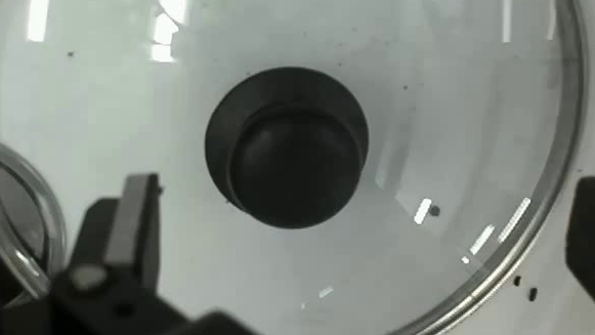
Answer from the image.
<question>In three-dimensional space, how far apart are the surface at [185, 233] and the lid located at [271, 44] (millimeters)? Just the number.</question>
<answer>92</answer>
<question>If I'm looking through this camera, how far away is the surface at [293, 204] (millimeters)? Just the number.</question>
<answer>264</answer>
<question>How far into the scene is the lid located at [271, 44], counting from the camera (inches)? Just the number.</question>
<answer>11.9</answer>
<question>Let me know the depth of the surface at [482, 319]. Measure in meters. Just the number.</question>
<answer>0.367</answer>
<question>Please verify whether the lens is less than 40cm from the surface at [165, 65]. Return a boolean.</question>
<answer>True</answer>
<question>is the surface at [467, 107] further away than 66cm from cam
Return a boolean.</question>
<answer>False</answer>
